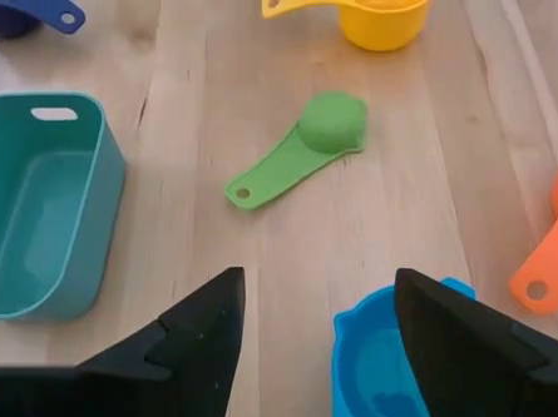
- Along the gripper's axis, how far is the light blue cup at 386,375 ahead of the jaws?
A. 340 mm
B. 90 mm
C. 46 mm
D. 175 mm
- B. 90 mm
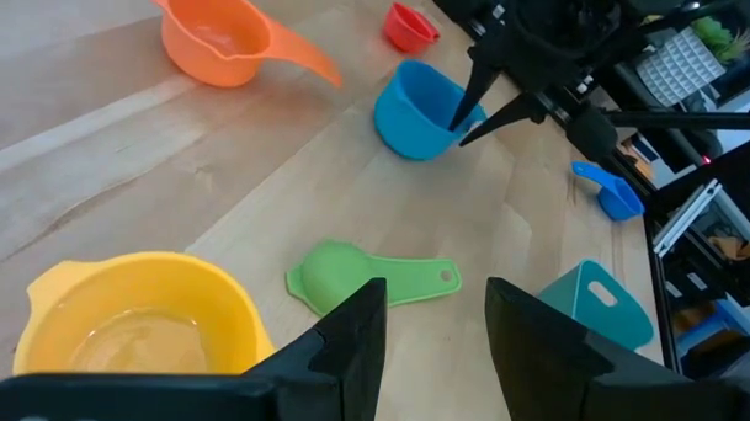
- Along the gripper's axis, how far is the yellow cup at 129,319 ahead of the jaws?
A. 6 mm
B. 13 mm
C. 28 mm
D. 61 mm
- D. 61 mm
